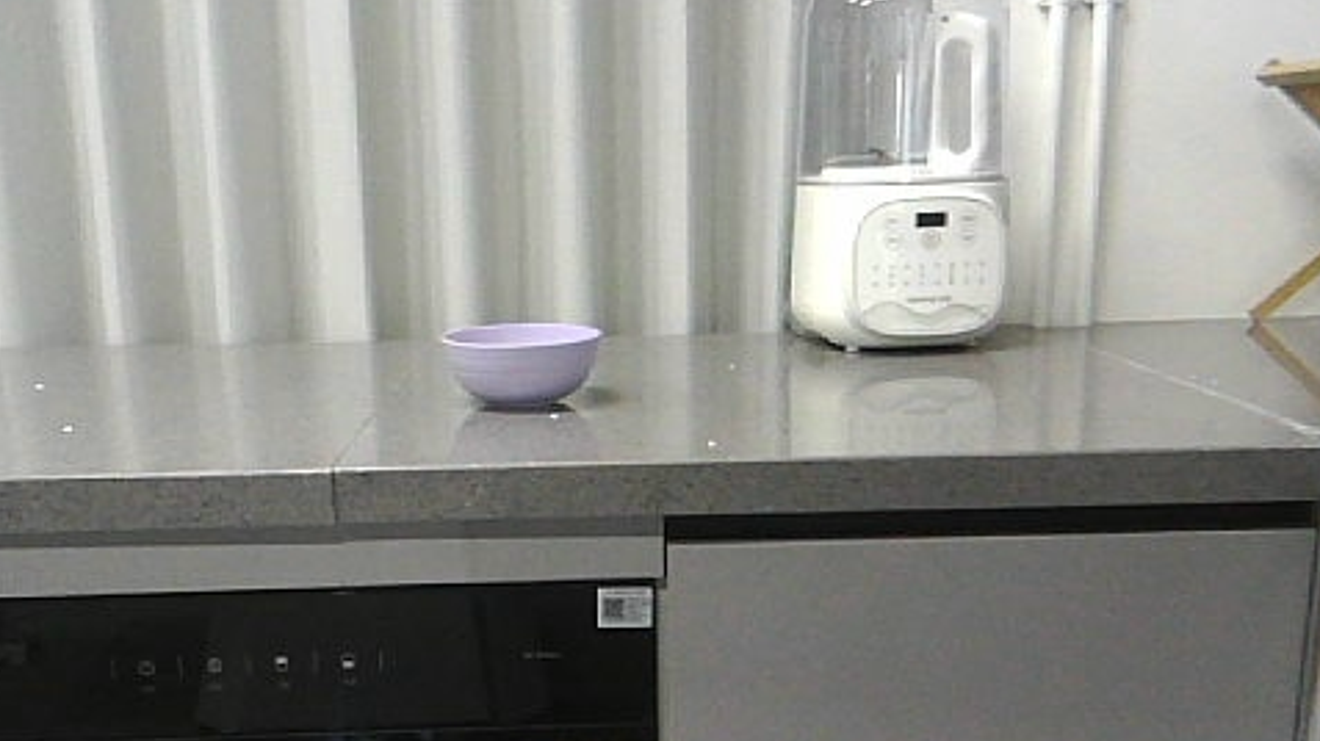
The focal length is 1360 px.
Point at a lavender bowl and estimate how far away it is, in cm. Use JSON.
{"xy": [507, 363], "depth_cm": 107.2}
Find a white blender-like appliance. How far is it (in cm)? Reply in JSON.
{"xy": [903, 192], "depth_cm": 129.8}
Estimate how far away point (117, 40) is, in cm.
146.2
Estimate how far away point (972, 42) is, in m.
1.303
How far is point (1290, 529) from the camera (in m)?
0.951
